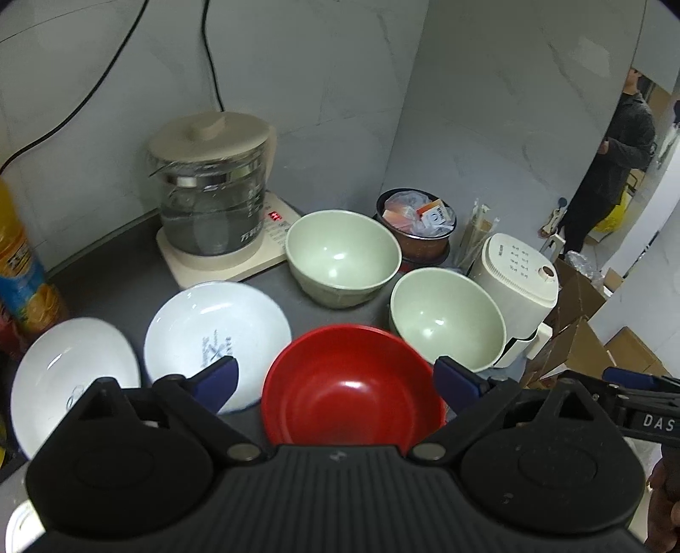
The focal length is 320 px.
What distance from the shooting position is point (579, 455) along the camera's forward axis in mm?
46

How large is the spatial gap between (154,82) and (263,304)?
0.343 m

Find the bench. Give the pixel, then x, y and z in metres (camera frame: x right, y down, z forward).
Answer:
(128, 294), at (-0.298, 0.015, 0.382)

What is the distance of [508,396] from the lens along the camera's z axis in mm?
80

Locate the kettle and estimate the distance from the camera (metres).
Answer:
(213, 192), 0.320 metres

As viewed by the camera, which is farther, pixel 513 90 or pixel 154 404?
pixel 513 90

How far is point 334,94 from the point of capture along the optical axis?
2.015 feet

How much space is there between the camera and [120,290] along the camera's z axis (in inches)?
15.07

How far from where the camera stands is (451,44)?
0.652m

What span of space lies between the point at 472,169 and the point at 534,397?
0.906m

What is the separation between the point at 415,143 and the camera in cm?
90.9

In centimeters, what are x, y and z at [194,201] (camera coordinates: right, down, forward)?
(-16.0, -9.1, 32.2)

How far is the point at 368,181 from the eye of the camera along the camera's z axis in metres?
0.983

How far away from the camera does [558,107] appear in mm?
569

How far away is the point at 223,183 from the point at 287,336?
0.605ft

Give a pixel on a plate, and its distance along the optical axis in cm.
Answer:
[213, 323], 37.0 cm

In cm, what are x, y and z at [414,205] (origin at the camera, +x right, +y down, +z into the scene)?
(21.4, -21.7, 84.3)

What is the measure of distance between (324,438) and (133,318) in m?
0.289

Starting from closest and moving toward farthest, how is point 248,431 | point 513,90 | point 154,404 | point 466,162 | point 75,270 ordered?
point 154,404, point 248,431, point 75,270, point 513,90, point 466,162

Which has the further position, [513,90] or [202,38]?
[513,90]
